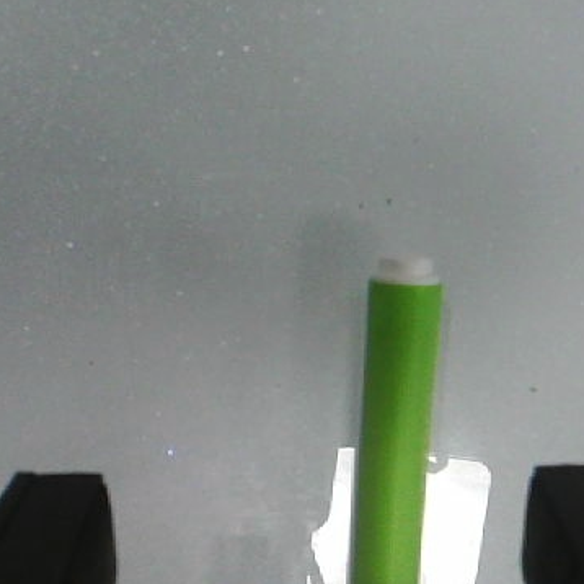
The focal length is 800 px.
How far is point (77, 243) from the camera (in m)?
0.178
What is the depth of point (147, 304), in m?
0.180
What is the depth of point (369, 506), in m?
0.175
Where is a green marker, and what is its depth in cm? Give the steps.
Pixel: (407, 289)
Edge pixels: (355, 474), (425, 479)
Apparent span = sqrt((425 - 355)**2 + (479 - 474)**2) = 70 px
Physical span ~ 1.5 cm
Distance = focal length * physical span / apparent span = 800 * 1.5 / 70 = 17.1 cm
